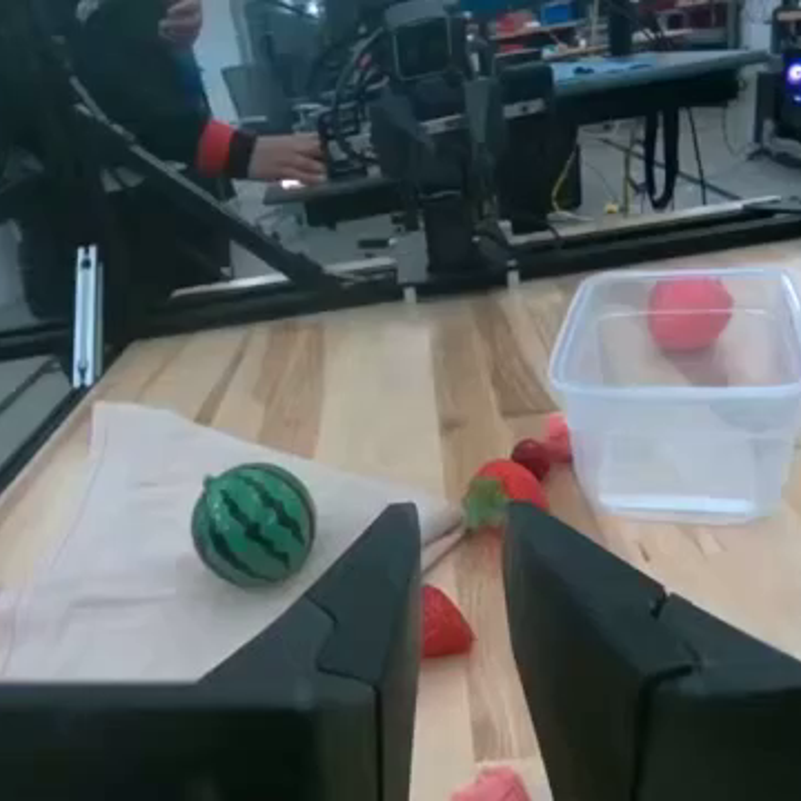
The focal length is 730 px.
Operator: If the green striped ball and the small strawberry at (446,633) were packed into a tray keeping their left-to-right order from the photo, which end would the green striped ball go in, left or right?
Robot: left
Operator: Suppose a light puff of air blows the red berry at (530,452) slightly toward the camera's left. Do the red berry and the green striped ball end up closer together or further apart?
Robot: closer together
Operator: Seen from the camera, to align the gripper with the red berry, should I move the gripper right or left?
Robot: right
